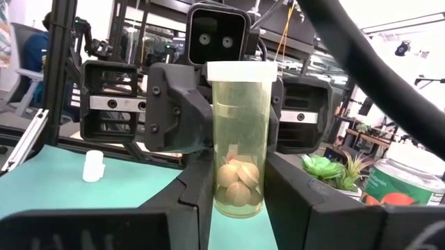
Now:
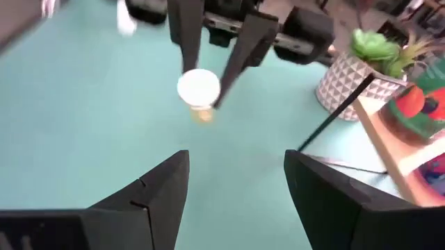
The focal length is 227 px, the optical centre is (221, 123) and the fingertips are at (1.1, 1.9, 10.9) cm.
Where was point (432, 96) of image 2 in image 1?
[385, 202]
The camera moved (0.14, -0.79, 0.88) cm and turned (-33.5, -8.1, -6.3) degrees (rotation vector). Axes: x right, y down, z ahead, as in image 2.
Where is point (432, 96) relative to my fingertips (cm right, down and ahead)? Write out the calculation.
Same point in image 1: (385, 202)
Lens distortion: small
With the camera's turn undone = (385, 202) rotated by (33.5, 8.1, 6.3) degrees = (426, 87)
Disparity in y = 87 - 96 = -9 px, too small to triangulate
Estimated depth ≈ 21.6 cm
Right of the camera ≈ 20.3 cm
Down from the camera ≈ -2.6 cm
From the fingertips = (right, down, depth) - fingertips = (20.3, -2.6, 21.6) - (1.1, 1.9, 10.9) = (19.2, -4.5, 10.7) cm
Between the fingers? no
